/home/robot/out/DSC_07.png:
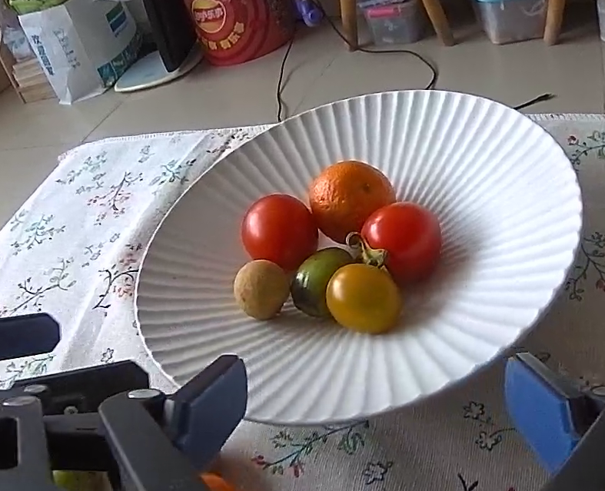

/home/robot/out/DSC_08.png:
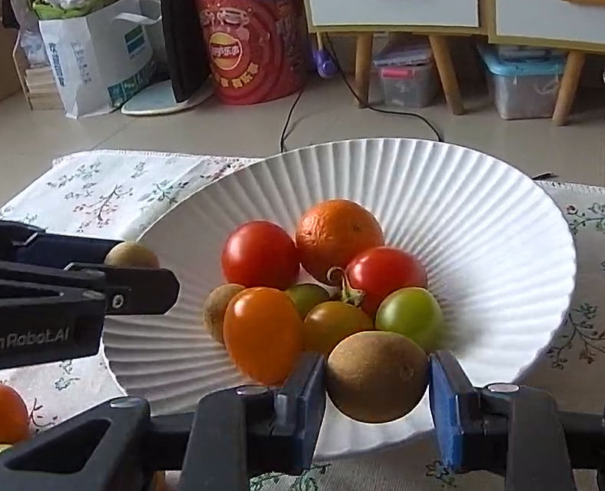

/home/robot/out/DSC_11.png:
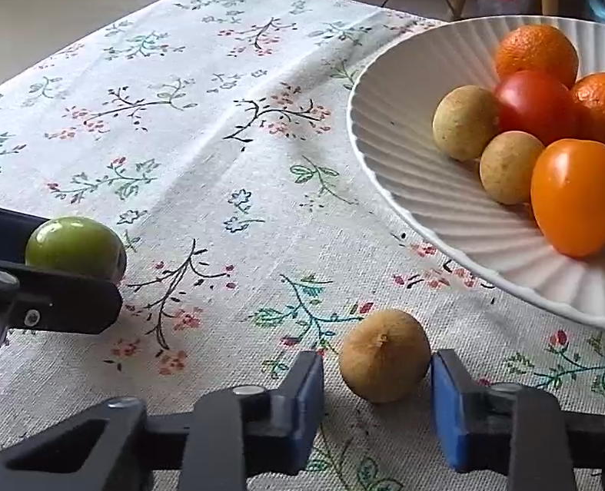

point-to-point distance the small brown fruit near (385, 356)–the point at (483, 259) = 3.7 cm
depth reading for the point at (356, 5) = 36.9 cm
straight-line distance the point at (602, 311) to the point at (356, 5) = 30.3 cm
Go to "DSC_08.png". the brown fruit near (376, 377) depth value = 13.1 cm
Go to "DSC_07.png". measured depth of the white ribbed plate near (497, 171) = 26.5 cm
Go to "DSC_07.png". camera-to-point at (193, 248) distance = 29.8 cm
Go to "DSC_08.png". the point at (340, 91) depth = 135.8 cm
